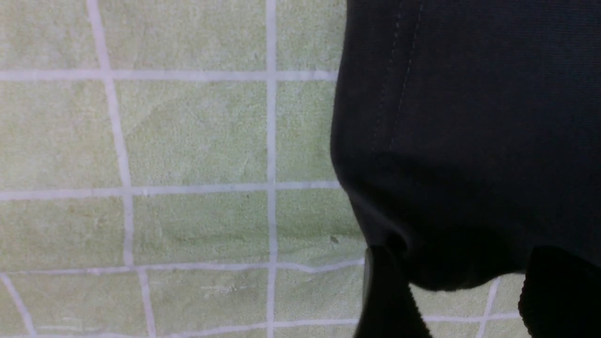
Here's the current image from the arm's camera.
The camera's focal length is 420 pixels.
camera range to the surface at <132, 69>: 4.9 inches.
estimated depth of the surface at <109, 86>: 4.9 inches.
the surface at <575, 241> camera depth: 6.3 inches.
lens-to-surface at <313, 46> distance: 4.9 inches.
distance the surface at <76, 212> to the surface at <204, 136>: 2.1 inches.
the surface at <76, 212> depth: 5.7 inches.
